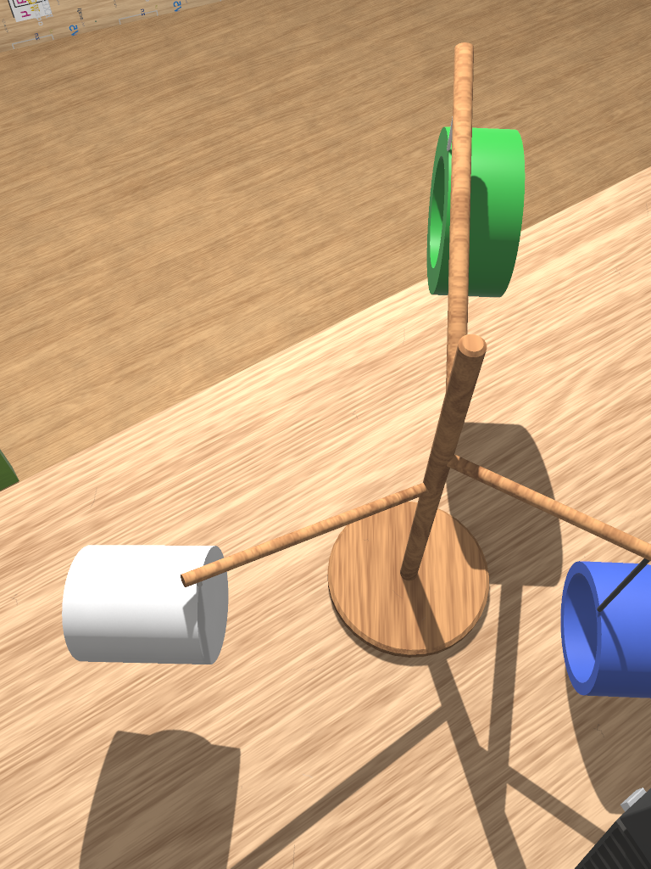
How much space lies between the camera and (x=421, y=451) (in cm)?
73.4

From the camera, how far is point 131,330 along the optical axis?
5.653 ft

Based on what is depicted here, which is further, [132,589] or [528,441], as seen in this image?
[528,441]

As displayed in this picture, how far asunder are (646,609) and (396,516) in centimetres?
22.4

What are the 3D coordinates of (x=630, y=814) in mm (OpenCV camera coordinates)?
(137, 170, 357)

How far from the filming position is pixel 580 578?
0.587 metres

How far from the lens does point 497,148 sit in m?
0.509

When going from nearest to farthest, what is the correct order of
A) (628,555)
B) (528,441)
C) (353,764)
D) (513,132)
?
(513,132)
(353,764)
(628,555)
(528,441)

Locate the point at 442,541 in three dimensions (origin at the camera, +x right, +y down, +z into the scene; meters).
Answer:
(0.099, 0.090, 0.673)

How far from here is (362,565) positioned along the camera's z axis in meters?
0.661

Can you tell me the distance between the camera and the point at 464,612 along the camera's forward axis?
2.106 feet

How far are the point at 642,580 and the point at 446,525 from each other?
0.181 m

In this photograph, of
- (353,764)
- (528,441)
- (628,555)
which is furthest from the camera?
(528,441)

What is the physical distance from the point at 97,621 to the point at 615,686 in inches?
13.34

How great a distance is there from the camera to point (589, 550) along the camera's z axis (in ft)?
2.250

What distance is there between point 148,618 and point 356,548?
0.244m

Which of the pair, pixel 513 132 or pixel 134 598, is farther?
pixel 513 132

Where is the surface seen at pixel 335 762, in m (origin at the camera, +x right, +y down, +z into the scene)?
(0.007, 0.246, 0.596)

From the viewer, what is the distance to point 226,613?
524mm

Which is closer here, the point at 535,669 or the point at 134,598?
the point at 134,598

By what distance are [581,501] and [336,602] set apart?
0.242 meters

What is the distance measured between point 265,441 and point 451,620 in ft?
0.767

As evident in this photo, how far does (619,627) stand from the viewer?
52.0cm
